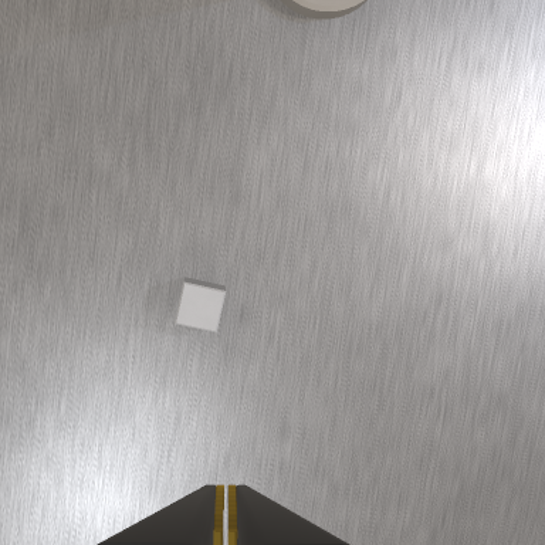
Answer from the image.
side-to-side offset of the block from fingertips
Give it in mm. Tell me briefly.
19 mm left, approximately.
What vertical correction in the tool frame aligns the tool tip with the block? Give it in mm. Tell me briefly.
A correction of 16 mm up.
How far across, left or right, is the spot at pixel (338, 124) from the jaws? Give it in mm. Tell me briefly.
81 mm right, approximately.
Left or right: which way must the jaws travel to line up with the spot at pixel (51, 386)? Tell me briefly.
Left, no doubt.
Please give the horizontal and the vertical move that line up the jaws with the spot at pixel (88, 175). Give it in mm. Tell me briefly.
Approximately 102 mm left and 108 mm up.
